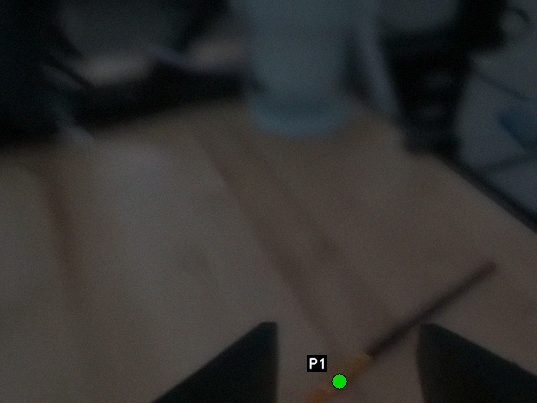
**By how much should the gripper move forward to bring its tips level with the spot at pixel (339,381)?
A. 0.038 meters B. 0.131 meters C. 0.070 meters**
B.

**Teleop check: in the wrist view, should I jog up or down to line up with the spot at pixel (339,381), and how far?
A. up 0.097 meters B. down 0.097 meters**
B.

